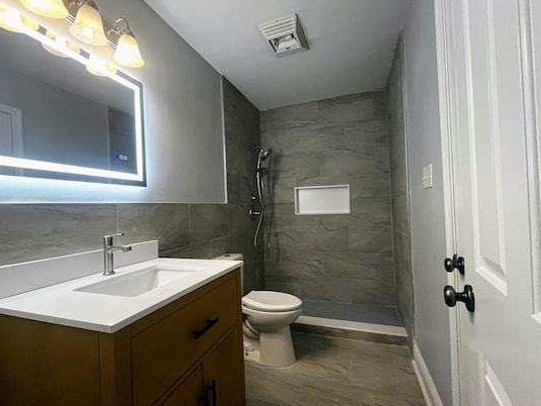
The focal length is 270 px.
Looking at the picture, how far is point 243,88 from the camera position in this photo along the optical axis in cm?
263

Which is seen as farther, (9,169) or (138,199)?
(138,199)

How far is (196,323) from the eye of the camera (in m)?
0.92

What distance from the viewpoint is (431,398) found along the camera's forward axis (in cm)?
148

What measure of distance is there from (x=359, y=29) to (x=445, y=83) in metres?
1.07

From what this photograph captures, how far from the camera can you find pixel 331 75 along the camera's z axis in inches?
97.5

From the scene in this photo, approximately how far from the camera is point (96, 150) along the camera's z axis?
1169 mm

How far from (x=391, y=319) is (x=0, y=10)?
3.06m

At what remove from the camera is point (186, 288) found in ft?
2.86

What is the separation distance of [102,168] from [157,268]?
532mm

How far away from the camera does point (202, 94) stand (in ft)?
6.74

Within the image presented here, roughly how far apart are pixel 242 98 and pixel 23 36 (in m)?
1.98

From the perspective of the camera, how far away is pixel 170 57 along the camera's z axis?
1.71 metres

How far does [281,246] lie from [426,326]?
174 centimetres

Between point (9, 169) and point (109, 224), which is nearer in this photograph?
point (9, 169)

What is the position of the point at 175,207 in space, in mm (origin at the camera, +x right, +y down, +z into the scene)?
(-608, 31, 1655)

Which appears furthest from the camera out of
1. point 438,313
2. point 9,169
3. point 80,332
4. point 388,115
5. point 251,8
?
point 388,115

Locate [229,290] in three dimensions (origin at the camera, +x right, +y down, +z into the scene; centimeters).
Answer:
(-18, 38, 116)

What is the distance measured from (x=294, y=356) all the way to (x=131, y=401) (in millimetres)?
1534

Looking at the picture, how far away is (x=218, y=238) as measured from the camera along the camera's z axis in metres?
2.14

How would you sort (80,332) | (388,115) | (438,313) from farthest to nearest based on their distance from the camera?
(388,115) > (438,313) > (80,332)

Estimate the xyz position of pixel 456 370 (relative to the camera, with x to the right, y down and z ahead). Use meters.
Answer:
(0.72, 0.65, 1.10)
